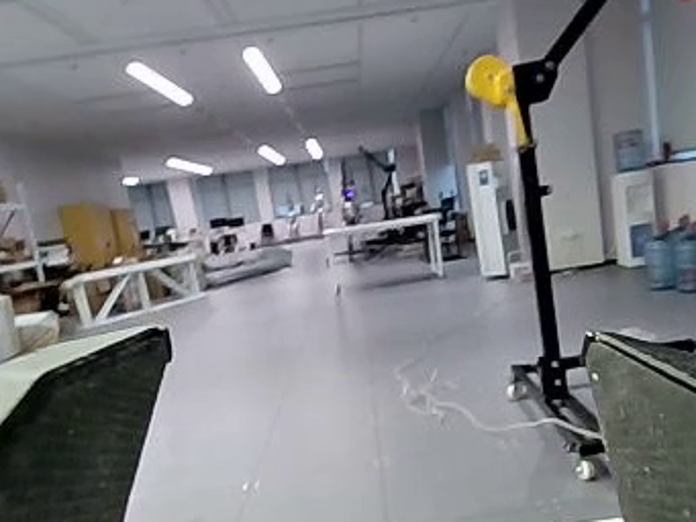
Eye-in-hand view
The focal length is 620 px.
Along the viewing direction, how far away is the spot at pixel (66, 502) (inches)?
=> 2.9 in
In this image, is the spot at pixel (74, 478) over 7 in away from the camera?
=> no
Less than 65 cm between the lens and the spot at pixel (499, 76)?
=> no
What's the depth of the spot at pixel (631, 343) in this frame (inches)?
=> 3.4 in
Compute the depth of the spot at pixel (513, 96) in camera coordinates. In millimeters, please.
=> 1581 mm
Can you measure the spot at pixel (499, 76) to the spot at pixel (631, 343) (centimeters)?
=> 159.4 cm
